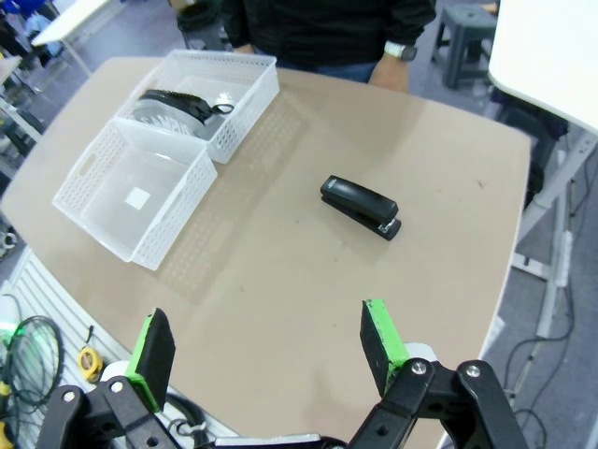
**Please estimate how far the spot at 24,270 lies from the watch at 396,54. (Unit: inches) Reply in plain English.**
Looks like 44 inches.

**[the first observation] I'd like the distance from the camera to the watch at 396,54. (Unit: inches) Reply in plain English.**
Roughly 23 inches from the viewpoint.

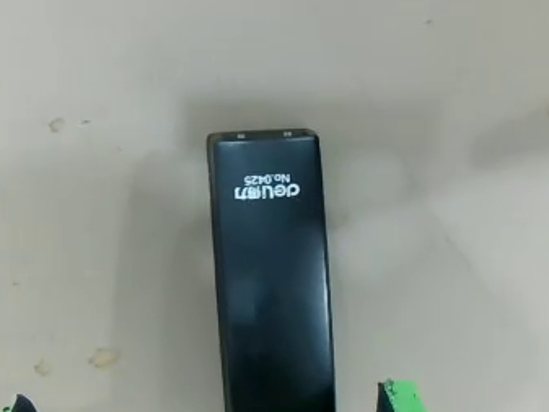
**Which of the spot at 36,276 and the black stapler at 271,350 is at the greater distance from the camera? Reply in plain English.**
The spot at 36,276 is further.

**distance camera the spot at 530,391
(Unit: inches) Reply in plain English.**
Depth: 8 inches.

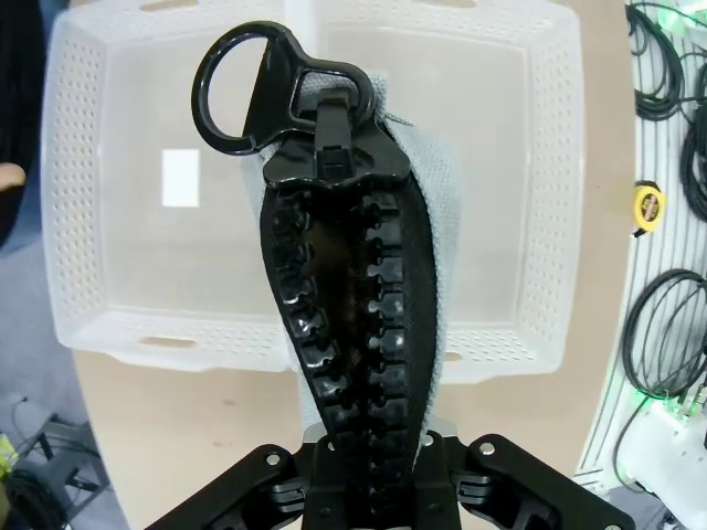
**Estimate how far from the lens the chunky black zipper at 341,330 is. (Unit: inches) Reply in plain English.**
That's 4 inches.

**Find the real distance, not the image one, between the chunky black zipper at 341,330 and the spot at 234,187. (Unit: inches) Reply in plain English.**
Somewhere around 10 inches.

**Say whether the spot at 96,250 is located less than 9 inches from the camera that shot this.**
No

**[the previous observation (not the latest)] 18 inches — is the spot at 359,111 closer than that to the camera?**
Yes

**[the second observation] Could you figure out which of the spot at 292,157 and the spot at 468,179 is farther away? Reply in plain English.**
The spot at 468,179 lies farther out.

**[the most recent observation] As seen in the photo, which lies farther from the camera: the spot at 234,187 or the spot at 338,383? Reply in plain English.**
The spot at 234,187 sits farther back.

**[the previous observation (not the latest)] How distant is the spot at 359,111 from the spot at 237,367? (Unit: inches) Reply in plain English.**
They're about 3 inches apart.

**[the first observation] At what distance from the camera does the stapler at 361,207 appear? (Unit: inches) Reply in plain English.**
It's roughly 17 inches from the lens.

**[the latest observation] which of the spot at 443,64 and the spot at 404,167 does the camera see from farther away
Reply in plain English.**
The farther one is the spot at 443,64.

